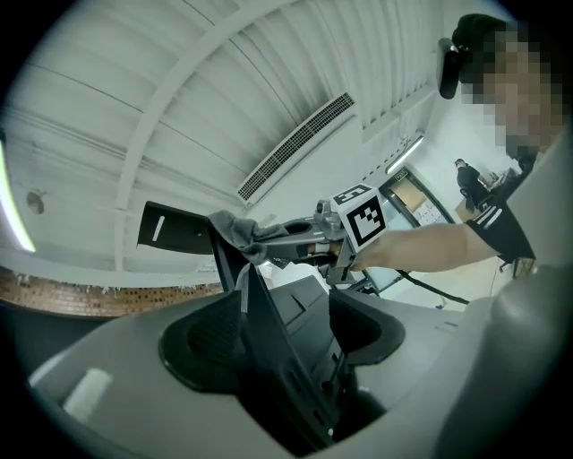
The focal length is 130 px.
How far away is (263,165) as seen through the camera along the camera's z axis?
115.5cm

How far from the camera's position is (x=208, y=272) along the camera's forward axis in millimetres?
2572

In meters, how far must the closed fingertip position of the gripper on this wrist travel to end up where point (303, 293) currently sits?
0.422

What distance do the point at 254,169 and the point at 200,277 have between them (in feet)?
8.352

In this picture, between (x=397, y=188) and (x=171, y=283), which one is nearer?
(x=171, y=283)

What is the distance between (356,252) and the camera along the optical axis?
16.9 centimetres

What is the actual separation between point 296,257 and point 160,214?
0.204 m

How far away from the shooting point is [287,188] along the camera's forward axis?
58.95 inches

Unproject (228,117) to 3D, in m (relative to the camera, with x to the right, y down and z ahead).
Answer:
(-0.458, -0.873, 0.862)

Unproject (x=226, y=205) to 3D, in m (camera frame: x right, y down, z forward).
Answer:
(-0.768, -0.274, 1.668)

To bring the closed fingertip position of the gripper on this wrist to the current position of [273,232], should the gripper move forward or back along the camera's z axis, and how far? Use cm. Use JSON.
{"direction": "forward", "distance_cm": 9.5}

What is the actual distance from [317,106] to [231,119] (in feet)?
2.829

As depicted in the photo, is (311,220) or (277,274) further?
(277,274)

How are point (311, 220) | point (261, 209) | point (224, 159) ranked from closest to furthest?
1. point (311, 220)
2. point (224, 159)
3. point (261, 209)

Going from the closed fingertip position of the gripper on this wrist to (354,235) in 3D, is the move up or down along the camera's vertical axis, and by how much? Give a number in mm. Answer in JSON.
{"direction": "up", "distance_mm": 42}

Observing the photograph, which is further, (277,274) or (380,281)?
(277,274)

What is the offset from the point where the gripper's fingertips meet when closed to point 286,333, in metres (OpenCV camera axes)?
(-0.008, 0.083, 0.037)

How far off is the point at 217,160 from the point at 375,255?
1393mm

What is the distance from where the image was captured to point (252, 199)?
137.5cm

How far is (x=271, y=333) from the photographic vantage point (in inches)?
4.91

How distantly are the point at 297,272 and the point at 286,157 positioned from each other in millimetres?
3344

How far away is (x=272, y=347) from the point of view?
0.114 meters

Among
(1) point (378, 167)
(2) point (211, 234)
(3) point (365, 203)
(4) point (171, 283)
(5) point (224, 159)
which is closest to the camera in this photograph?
(3) point (365, 203)

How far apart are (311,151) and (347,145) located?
0.497 m

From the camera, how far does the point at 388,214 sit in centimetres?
312.5

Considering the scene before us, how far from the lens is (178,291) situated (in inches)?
75.78

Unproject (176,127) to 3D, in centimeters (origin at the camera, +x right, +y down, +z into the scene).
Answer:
(-81.3, -73.9, 70.5)
